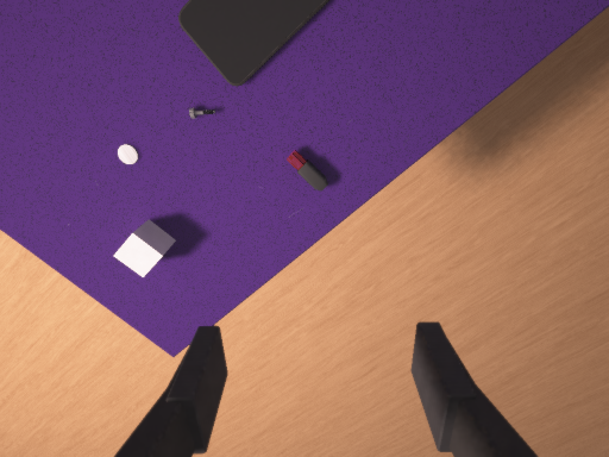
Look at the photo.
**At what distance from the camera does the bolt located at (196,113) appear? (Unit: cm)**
31.3 centimetres

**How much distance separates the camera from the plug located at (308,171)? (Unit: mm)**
324 millimetres

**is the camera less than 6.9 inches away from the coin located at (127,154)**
No

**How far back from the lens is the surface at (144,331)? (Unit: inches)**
16.7 inches

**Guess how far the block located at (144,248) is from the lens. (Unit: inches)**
13.3 inches

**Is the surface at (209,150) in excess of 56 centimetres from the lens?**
No

